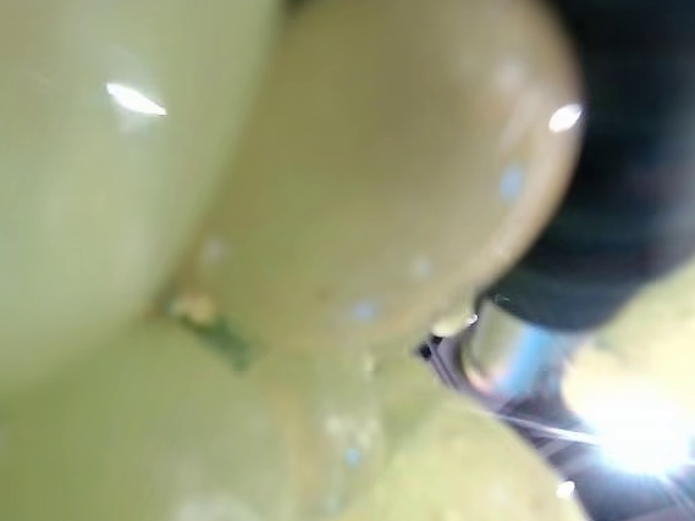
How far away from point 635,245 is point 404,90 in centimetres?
7.2

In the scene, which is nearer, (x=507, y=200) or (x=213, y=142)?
(x=507, y=200)

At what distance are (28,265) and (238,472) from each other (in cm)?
5.2

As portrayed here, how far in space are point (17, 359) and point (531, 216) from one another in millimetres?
93

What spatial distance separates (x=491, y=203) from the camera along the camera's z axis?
0.209 ft

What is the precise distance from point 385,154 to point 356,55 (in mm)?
19

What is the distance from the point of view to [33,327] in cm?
6.6

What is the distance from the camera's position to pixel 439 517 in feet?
0.247

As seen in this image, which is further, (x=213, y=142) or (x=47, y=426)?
(x=213, y=142)

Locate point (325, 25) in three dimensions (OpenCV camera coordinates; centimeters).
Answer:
(-0.4, -4.6, 8.0)

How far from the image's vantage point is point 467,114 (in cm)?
9.6

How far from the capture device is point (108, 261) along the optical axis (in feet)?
0.239

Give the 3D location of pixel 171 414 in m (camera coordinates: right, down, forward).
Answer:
(-0.043, 0.038, 0.090)

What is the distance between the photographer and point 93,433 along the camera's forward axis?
0.062 m

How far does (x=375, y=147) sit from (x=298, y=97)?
0.064ft

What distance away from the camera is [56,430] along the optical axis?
0.197ft

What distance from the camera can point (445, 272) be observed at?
0.215 feet

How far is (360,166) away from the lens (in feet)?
0.283

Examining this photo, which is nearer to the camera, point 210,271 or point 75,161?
point 75,161

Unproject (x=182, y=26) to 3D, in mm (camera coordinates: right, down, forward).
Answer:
(-30, -42, 73)

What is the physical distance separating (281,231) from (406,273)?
3.4 cm
